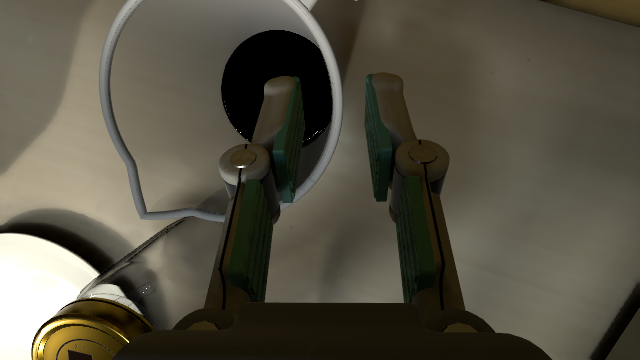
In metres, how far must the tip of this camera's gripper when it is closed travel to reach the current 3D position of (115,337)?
0.155

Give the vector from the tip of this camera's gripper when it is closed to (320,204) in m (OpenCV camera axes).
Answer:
(-0.005, 0.041, 0.157)

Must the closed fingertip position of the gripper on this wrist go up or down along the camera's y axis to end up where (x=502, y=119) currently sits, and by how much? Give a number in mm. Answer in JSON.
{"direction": "up", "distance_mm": 22}

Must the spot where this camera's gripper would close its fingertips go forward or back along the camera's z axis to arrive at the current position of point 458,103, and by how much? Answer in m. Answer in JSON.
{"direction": "forward", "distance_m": 0.121}

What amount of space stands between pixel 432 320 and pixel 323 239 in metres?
0.233

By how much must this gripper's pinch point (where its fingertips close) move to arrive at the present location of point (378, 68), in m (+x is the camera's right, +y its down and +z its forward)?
(0.037, -0.059, 0.122)

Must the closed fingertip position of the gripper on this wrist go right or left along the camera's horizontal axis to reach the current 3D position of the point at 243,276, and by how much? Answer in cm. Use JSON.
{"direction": "left", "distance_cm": 2.2}

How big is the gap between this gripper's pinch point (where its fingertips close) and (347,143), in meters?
0.141

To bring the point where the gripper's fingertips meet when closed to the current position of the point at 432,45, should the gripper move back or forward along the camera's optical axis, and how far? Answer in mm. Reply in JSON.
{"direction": "forward", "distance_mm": 113}

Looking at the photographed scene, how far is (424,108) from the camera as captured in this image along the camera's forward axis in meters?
0.260

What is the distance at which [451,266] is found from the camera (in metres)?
0.085

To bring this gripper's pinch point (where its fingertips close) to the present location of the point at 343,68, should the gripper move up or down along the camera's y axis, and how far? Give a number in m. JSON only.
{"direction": "up", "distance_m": 0.060}

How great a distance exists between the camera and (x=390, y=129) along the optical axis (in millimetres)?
111

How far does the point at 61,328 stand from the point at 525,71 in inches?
12.52

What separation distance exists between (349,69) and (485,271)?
191 millimetres

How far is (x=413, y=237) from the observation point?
0.278 ft

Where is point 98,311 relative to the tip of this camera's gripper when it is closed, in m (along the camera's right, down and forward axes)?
(-0.120, 0.089, 0.051)

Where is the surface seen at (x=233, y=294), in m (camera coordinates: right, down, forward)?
(-0.020, 0.026, 0.082)

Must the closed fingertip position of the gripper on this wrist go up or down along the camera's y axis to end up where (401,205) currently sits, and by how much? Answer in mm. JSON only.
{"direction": "down", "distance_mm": 28}

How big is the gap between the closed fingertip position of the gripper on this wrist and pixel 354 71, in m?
0.139
